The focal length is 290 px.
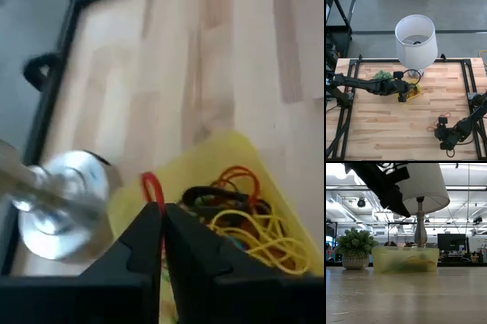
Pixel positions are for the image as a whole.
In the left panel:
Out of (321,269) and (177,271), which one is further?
(321,269)

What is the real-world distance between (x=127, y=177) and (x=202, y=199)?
11.8 centimetres

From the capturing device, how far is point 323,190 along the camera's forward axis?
245 mm

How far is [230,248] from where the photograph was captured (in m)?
0.072

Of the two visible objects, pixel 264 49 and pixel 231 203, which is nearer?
pixel 231 203

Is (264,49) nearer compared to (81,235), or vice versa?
(81,235)

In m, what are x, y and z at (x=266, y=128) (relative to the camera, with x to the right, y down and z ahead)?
(0.099, -0.032, 0.286)

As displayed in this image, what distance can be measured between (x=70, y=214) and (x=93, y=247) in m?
0.041

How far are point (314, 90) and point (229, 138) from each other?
115mm

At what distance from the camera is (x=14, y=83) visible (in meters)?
2.185

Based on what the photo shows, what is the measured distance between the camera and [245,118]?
0.300m

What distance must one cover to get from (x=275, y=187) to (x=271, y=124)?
10.4 centimetres

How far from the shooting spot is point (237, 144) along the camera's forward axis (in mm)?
226

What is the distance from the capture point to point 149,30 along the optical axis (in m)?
0.418

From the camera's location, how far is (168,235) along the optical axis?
0.091 meters

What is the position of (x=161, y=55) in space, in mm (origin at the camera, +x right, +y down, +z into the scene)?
(-2, -141, 387)

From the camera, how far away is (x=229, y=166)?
0.247 m
